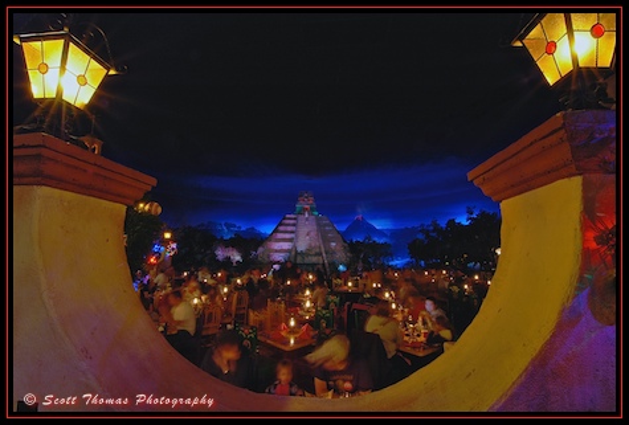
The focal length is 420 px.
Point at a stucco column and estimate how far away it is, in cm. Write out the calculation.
Location: (589, 282)
Edges: (555, 118), (566, 409)
Size in pixels = √((566 − 555)² + (409 − 118)²) = 291 px
Physical size ≈ 121.3 cm
Depth = focal length × physical size / size in pixels = 420 × 121.3 / 291 = 175.1 cm
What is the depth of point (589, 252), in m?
1.729
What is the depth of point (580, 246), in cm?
173.2
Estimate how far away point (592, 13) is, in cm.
211.6
